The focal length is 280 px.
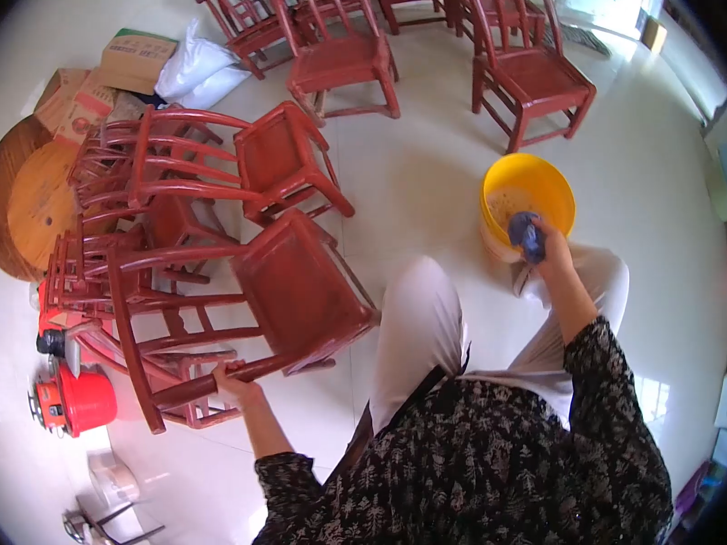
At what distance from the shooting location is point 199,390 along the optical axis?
0.39 metres

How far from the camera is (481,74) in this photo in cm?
70.3

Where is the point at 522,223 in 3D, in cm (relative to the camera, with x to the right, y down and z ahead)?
(30.0, -9.3, 46.1)

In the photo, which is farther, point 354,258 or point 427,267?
point 354,258

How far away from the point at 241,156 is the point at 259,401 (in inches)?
30.52

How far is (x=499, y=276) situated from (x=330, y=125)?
94.8cm

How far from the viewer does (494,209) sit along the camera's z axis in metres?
0.77

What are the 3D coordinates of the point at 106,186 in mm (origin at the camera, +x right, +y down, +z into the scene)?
(-1760, -608, 1246)

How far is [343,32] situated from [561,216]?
99.5 cm

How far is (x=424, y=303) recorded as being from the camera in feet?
1.50

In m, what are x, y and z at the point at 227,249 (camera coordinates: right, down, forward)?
(-0.388, -0.067, 0.735)

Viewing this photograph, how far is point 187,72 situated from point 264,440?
1840 mm

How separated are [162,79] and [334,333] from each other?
186.7 centimetres

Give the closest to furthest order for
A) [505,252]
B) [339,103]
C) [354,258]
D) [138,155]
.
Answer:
[138,155] → [505,252] → [354,258] → [339,103]

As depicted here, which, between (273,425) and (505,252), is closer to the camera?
(273,425)

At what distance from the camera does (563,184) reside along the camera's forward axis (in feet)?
1.89

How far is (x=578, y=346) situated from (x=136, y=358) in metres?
0.72

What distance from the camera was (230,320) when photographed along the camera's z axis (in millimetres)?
1038

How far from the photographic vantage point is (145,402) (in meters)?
0.32

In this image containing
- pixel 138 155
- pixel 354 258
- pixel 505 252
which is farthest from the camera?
pixel 354 258

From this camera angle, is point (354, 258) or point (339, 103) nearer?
point (354, 258)

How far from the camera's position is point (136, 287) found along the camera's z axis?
0.92 m

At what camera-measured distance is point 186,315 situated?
503 millimetres
